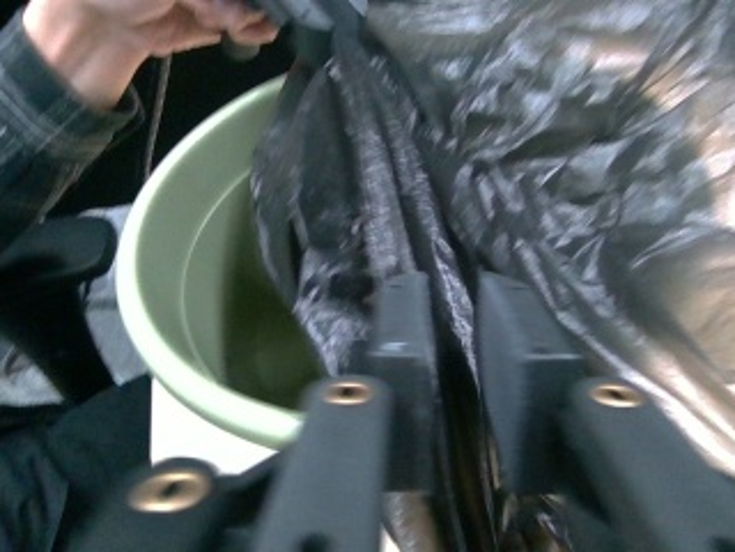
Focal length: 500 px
Q1. Guess how far the bin at pixel (180, 286) is from the lens. Reply in plain English.
A1. Estimated at 21.7 cm.

Q2. How much further away from here is the spot at (76, 346) than the spot at (171, 304)? Reply in plain English.
A2. 37.6 cm farther.

Q3. Please identify which of the spot at (205, 263) and the spot at (47, 364) is nearest the camera. Reply in plain English.
A3. That would be the spot at (205, 263).

Q4. What is the distance between the spot at (205, 263) and the bin at pixel (180, 286), measured point to point? Reply in plain English.
A4. Approximately 2.3 cm.

Q5. In the actual world, the spot at (171, 304) is how far from the spot at (207, 205)? Reply in plain English.
A5. Roughly 6.0 cm.

Q6. which of the spot at (226, 284) and the spot at (545, 410) does the camera see from farther away
Reply in plain English.
A6. That would be the spot at (226, 284).

